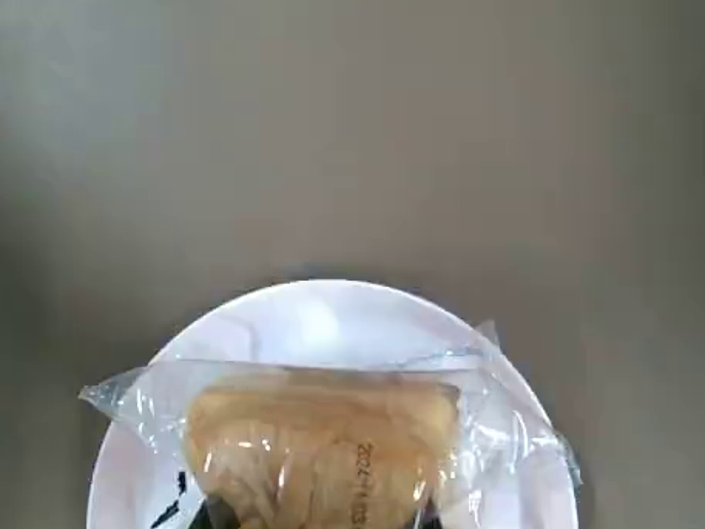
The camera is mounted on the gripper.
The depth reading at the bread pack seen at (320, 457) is 15 centimetres.
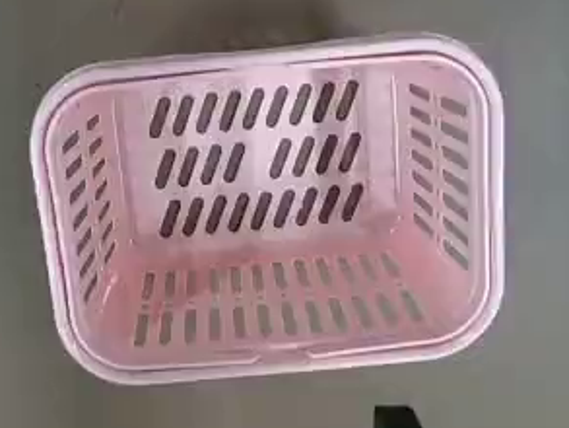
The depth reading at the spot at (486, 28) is 58 centimetres.
